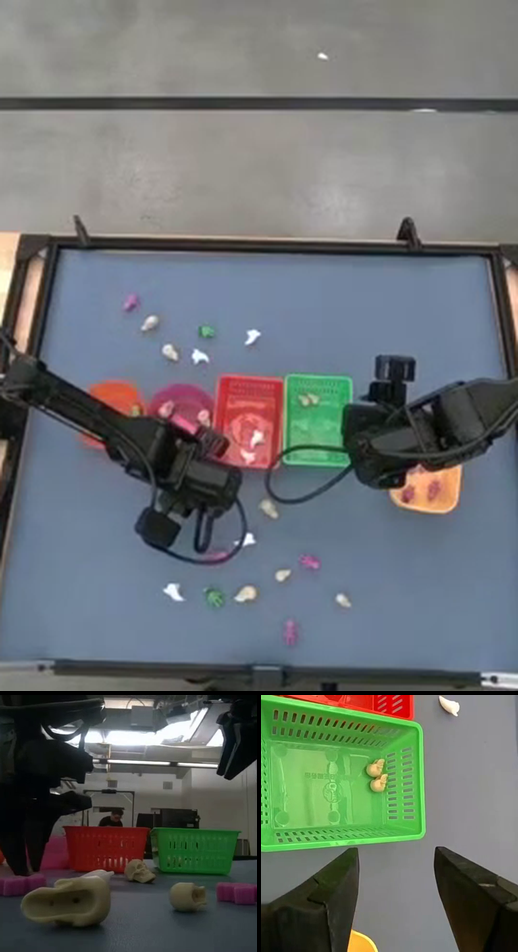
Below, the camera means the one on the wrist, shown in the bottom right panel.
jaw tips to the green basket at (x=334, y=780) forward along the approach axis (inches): 5.8
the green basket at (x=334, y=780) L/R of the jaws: left
